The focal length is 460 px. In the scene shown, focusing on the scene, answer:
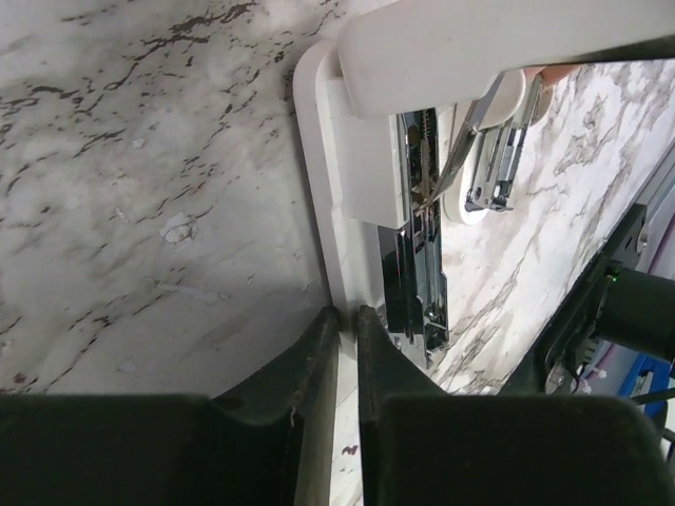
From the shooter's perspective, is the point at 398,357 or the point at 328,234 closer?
the point at 398,357

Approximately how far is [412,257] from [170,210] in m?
0.070

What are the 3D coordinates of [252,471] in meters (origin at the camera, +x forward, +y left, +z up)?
(0.048, 0.009, -0.023)

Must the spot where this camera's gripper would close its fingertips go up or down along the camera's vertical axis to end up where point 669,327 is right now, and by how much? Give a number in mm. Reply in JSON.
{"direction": "down", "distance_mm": 33}

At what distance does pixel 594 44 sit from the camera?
0.071 meters

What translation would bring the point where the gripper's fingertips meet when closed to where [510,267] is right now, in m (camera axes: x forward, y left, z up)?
(0.097, -0.092, 0.013)

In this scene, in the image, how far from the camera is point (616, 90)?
0.285 metres

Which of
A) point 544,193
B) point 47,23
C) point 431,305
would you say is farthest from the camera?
point 544,193

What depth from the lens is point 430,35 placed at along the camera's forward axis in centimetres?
8.8

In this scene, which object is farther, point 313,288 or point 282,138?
point 313,288

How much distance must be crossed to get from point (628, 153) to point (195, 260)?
354mm

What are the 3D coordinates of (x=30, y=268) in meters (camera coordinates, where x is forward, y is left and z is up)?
(0.093, 0.060, -0.003)

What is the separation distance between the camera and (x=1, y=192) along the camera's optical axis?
3.41 inches

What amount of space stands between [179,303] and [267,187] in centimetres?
3.7

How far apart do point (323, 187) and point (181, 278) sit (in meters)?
0.043

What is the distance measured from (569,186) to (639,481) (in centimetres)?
27.9

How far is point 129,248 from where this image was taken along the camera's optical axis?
0.343 ft

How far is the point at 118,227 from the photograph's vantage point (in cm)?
10.2

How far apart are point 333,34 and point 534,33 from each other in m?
0.065

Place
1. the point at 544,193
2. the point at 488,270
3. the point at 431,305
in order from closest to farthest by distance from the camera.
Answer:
1. the point at 431,305
2. the point at 488,270
3. the point at 544,193

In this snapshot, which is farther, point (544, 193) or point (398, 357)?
point (544, 193)

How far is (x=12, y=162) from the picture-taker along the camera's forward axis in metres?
0.086

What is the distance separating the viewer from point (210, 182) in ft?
0.371

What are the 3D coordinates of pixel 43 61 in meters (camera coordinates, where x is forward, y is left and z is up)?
(0.085, 0.052, 0.034)

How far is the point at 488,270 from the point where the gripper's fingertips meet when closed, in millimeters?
108

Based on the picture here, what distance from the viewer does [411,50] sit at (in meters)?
0.092

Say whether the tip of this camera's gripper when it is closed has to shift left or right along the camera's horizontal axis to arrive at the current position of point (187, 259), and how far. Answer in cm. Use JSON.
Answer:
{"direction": "left", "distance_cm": 4.0}
